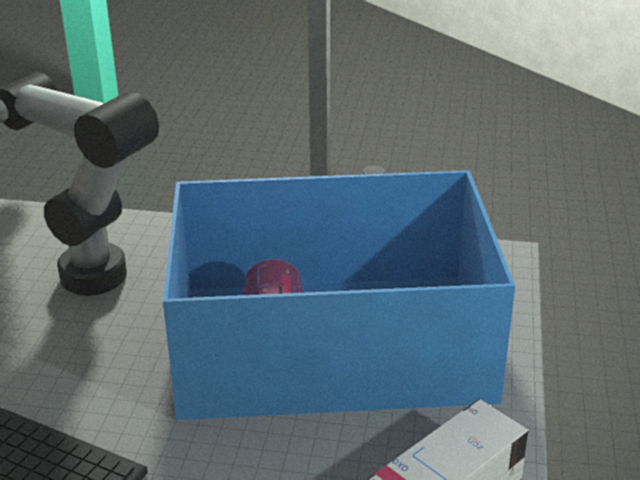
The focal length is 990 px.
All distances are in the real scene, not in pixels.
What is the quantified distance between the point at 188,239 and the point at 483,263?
0.390m

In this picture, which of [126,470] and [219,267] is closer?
[126,470]

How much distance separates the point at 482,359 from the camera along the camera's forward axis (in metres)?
1.124

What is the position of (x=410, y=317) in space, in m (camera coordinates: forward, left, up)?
(1.084, -0.099, -0.085)

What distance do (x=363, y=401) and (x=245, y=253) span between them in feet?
0.957

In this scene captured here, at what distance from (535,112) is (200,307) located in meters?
2.929

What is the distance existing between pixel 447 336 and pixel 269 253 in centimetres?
32.4

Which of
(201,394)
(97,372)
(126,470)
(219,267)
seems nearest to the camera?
(126,470)

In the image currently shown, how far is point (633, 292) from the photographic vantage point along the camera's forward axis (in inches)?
109.62

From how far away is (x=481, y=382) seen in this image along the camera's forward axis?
3.747 feet

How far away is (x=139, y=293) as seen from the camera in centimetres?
135.5

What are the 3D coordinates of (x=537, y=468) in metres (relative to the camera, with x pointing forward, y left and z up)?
(1.075, -0.236, -0.248)

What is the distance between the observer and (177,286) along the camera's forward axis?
1.176 metres

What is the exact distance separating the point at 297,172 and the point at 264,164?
13.0 cm

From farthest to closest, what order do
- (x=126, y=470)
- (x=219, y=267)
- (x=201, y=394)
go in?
(x=219, y=267) > (x=201, y=394) > (x=126, y=470)

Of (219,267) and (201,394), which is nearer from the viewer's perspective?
(201,394)

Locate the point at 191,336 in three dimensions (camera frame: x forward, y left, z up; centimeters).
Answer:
(107.9, 14.0, -10.5)

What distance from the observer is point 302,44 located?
14.351 ft

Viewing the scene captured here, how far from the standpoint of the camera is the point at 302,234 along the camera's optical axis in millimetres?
1320

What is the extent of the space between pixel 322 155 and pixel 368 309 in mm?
2012

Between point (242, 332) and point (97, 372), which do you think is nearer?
point (242, 332)

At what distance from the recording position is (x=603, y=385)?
2.455m

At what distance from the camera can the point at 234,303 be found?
105.9 centimetres
